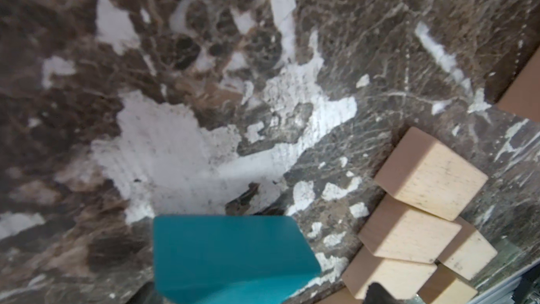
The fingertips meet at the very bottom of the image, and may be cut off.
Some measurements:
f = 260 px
To aim the arm at the blue triangle seen at column 232, row 260, jog it 1 centimetre to the left and 2 centimetres up.
Measured from the camera, the blue triangle seen at column 232, row 260 is 9 centimetres away.
